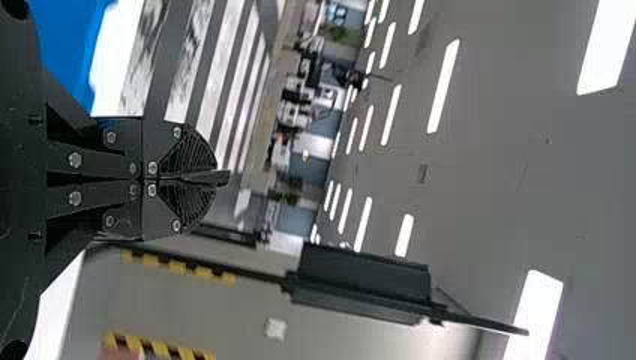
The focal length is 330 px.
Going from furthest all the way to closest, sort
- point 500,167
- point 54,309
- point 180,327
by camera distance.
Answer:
point 500,167 → point 180,327 → point 54,309

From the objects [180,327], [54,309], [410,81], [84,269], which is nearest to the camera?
[54,309]

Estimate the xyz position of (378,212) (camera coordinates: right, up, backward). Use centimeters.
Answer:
(106.2, -60.4, -576.5)

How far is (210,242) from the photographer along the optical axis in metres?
2.50

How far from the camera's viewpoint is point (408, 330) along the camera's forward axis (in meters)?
2.35

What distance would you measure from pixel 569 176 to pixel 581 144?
0.20 meters

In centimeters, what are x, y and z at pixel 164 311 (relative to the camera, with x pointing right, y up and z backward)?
(-105.6, -91.0, -220.2)

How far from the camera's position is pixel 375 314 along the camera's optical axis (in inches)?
66.09

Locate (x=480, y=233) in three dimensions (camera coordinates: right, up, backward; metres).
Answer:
(1.380, -0.470, -2.755)

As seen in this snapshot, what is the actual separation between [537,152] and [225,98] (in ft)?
10.46

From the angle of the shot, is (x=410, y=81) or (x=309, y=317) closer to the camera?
(x=309, y=317)

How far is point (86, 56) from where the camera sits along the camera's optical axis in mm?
303

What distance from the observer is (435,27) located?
514.7 cm

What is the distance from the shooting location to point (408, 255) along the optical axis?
409.9cm

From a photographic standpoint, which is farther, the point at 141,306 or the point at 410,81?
the point at 410,81

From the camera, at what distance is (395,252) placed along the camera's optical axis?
456.4 centimetres

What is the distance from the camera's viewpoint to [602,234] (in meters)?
1.71

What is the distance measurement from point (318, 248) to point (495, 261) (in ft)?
5.31

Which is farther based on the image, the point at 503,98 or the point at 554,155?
the point at 503,98

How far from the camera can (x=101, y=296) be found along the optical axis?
2.03m

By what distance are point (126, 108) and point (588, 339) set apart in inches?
108.73

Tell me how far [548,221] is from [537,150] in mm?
550

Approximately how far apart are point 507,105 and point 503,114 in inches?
3.25
